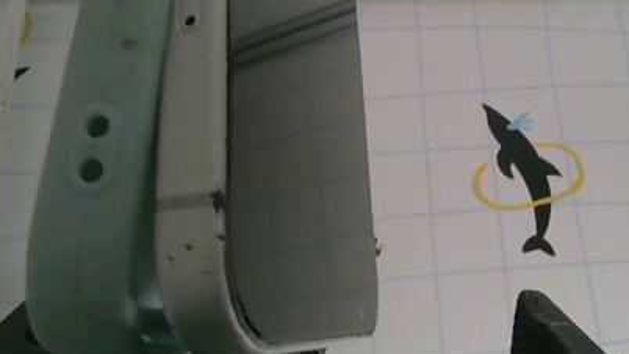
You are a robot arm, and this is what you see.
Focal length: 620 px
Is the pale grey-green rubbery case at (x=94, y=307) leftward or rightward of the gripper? Left
